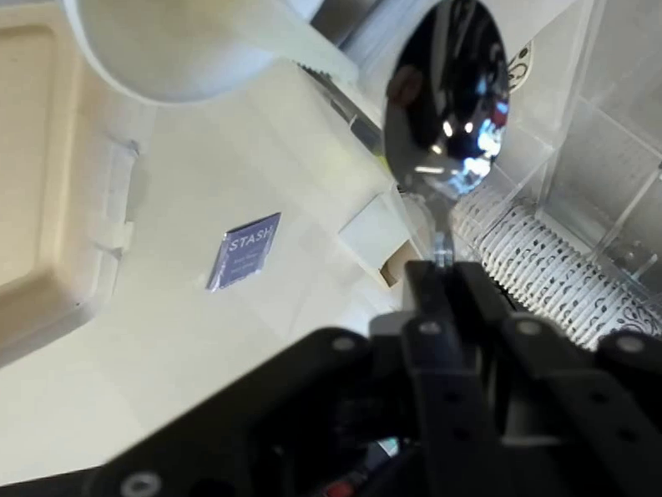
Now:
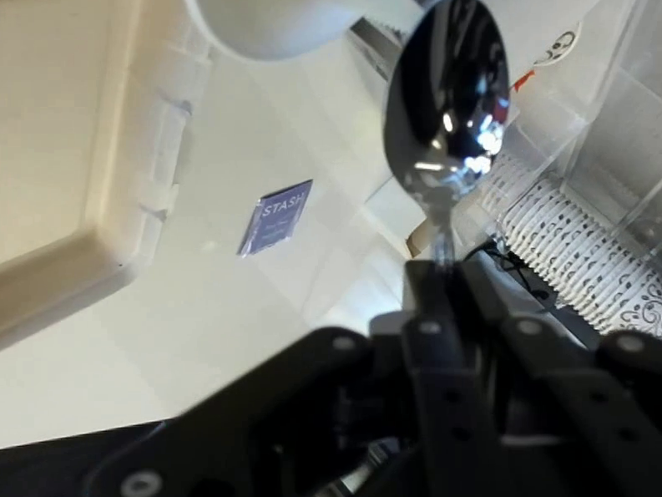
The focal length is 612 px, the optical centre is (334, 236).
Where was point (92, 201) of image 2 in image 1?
[46, 242]
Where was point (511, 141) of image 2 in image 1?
hidden
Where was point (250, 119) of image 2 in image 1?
[208, 156]
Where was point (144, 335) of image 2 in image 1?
[113, 373]
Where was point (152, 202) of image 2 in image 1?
[107, 240]
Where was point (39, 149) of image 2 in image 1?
out of view
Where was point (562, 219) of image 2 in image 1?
[536, 244]
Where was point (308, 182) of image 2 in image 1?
[276, 215]
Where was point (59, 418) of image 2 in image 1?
[27, 460]
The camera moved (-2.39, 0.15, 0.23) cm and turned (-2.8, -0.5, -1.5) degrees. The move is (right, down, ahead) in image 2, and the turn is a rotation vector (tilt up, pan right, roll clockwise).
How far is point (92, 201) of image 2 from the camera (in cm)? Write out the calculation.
Same point in image 1: (46, 242)
Lens distortion: small
With the camera's turn undone = (46, 242) rotated by (2.8, 0.5, 1.5) degrees = (53, 205)
Parallax in x = 53 - 92 = -39 px
Pixels from centre = 53 - 334 = -281 px
Depth = (focal length × move right - pixels from centre × move ahead) / parallax = (612 × (-2.39) - (-281) × 0.23) / (-39) = (-1462.68 - (-64.63)) / (-39) = -1398.05 / (-39) = 35.8 cm
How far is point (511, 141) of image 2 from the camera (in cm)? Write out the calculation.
Same point in image 1: hidden, so can't triangulate
Depth ≈ 69.6 cm
